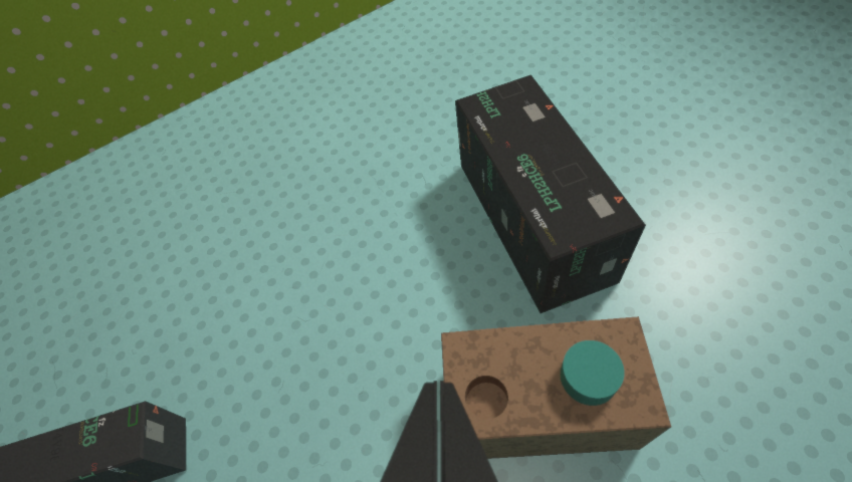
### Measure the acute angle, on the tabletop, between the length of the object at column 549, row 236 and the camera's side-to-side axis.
approx. 71 degrees

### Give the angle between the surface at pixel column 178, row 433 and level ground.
approx. 90 degrees

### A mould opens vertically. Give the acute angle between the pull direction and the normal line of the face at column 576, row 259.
approx. 90 degrees

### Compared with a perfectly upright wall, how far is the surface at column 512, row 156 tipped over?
approx. 90 degrees

